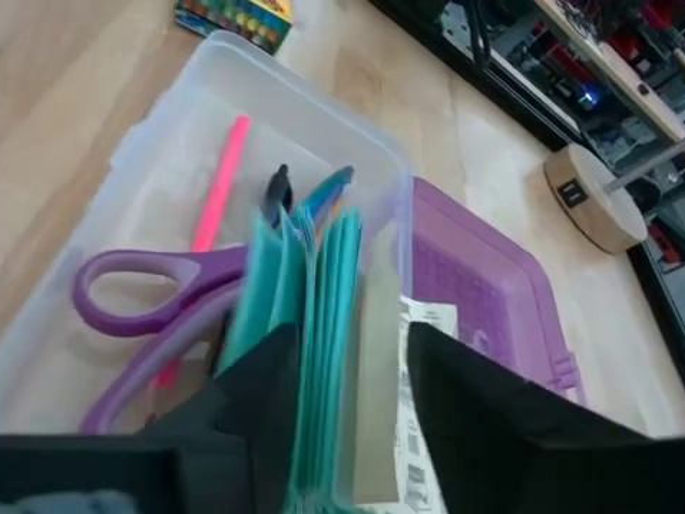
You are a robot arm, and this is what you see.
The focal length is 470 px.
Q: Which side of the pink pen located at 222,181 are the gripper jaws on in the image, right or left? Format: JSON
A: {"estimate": "right"}
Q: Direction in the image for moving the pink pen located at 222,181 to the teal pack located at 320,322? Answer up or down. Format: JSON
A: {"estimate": "down"}
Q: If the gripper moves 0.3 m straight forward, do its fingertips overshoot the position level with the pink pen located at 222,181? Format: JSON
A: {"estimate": true}
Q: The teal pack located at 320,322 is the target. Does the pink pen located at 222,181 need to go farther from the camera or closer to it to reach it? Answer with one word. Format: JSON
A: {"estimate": "closer"}
